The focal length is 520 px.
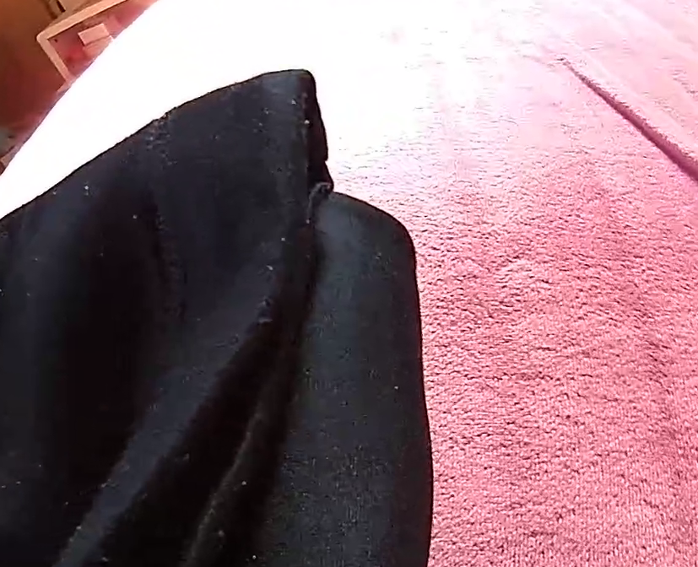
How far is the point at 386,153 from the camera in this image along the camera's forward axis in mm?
228

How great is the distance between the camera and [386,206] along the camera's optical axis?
0.20 metres

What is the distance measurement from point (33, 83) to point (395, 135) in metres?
1.99

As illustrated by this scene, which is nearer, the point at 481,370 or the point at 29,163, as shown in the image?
the point at 481,370

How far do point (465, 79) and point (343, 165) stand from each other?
97 mm

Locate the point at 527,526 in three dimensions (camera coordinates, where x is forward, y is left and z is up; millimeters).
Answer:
(112, -46, -55)

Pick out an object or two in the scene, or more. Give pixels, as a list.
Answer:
- pants (166, 384)

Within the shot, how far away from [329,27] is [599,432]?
349 mm

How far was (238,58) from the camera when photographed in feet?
1.22

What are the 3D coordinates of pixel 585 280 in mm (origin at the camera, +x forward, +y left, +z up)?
(158, -77, 5)

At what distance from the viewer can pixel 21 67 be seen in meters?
1.60

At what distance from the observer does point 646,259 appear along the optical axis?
0.524 ft

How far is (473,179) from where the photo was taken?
202mm

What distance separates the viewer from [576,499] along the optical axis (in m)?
0.11

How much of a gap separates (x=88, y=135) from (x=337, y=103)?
0.21 meters

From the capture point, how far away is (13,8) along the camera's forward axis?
1441 millimetres

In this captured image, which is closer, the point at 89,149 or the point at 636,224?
the point at 636,224

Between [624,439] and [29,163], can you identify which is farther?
[29,163]
